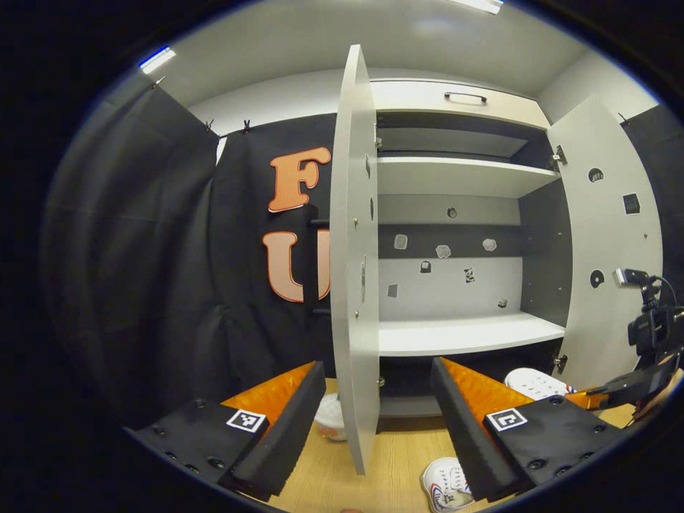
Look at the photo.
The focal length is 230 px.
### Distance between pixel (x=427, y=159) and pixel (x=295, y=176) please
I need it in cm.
Approx. 67.2 cm

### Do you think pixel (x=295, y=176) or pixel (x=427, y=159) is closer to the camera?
Pixel (x=427, y=159)

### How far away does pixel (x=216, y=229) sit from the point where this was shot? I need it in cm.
Approx. 96.3 cm

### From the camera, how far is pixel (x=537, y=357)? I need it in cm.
Approx. 41.9 cm

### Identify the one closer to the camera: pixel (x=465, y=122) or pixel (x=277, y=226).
Pixel (x=465, y=122)

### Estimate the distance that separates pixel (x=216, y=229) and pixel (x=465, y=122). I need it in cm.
Approx. 109.6 cm

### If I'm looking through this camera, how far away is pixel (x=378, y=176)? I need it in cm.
Approx. 56.1 cm

